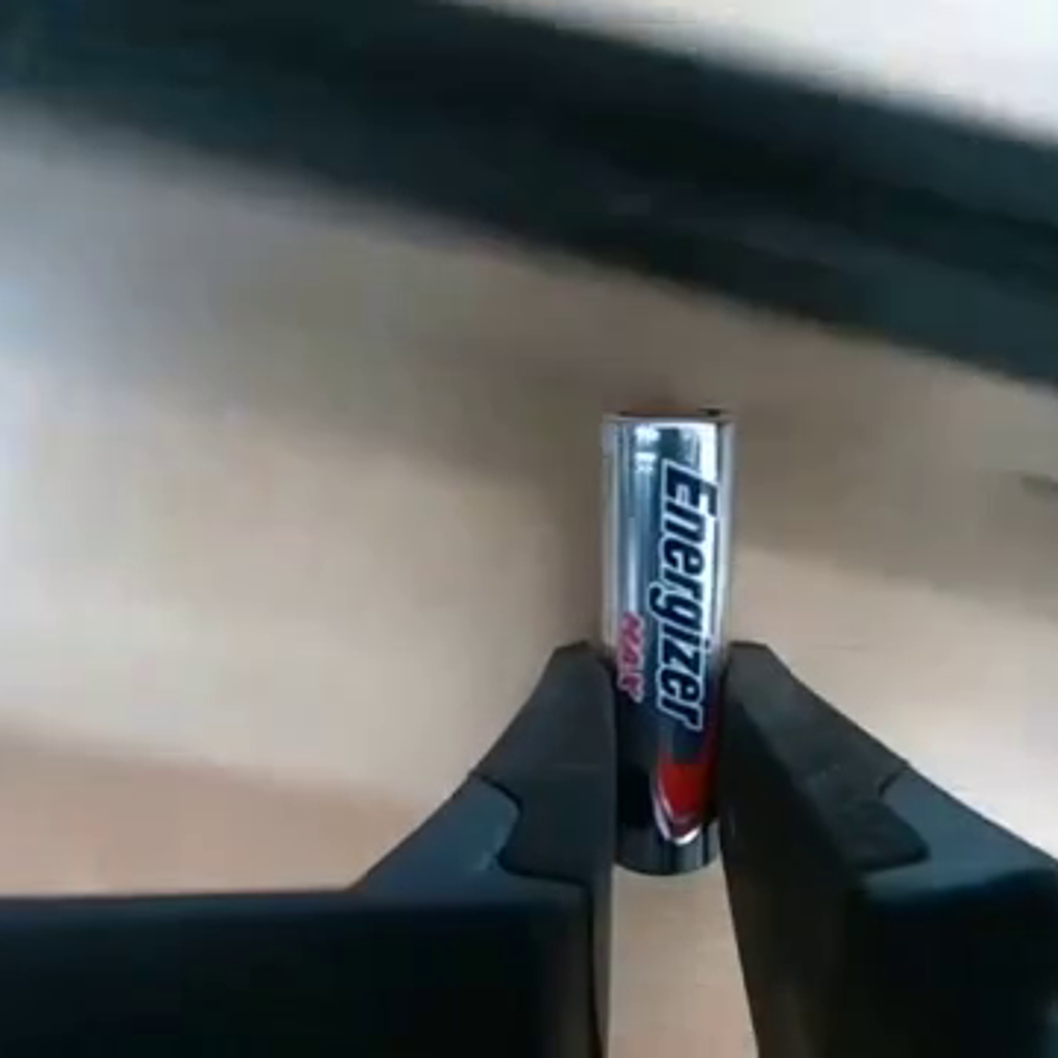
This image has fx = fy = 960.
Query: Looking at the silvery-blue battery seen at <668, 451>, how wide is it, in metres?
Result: 0.011 metres
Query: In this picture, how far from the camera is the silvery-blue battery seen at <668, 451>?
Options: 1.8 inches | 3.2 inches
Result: 3.2 inches
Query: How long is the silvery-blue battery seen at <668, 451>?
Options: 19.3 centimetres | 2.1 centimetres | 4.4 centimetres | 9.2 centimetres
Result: 4.4 centimetres
